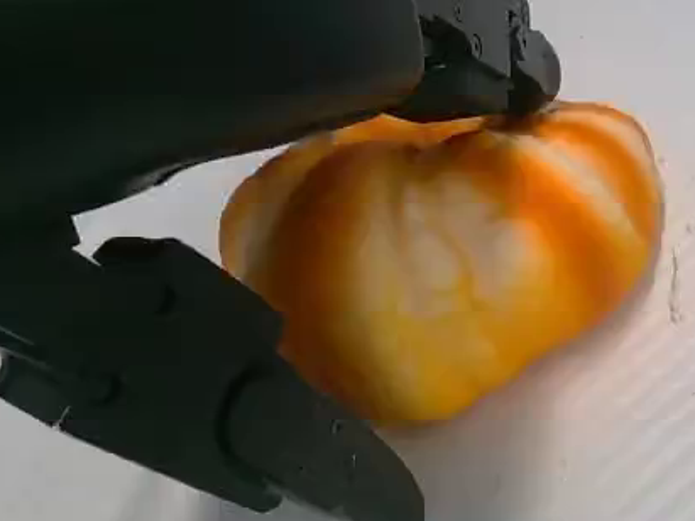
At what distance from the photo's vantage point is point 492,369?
5.29 inches

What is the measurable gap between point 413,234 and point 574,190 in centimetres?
3.5

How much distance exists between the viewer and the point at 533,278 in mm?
131

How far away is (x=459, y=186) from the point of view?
0.13 meters

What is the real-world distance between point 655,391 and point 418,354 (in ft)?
0.18

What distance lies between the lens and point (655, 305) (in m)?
0.15

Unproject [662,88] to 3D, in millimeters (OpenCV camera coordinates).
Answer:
(96, -53, 193)

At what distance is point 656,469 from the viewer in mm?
129

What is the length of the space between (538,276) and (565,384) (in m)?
0.03

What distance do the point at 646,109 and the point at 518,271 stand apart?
0.310 feet

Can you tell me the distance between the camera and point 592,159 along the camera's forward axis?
13.6cm

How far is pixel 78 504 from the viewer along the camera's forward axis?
0.20m

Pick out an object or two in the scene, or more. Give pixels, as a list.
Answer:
- bread [450,259]

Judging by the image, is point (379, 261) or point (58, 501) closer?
point (379, 261)

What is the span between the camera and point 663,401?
136 mm

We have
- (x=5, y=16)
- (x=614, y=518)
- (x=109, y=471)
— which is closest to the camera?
(x=5, y=16)

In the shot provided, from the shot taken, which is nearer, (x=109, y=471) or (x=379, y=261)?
(x=379, y=261)

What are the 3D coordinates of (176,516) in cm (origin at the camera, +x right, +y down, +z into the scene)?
(-4.3, 6.6, 17.7)
